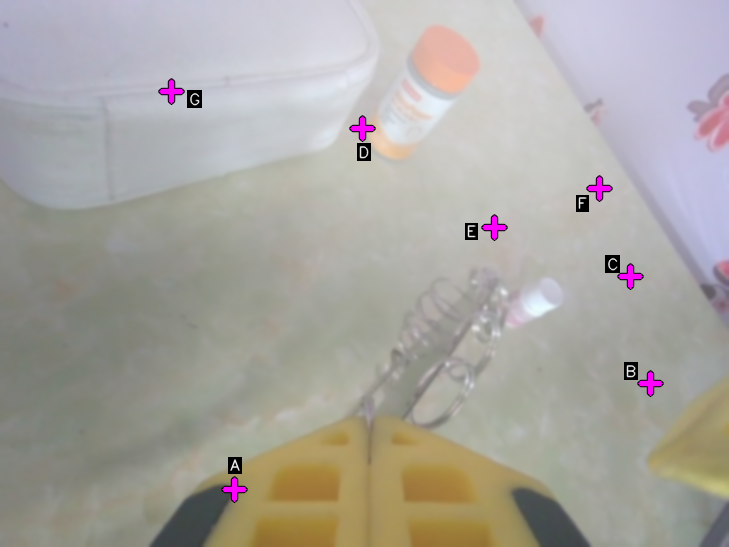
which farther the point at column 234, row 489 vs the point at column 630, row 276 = The point at column 630, row 276
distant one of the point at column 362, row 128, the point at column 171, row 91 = The point at column 362, row 128
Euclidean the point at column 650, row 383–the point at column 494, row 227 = 0.229 m
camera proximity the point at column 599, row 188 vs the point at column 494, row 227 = The point at column 494, row 227
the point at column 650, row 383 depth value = 0.456 m
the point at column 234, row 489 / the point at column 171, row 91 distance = 0.232 m
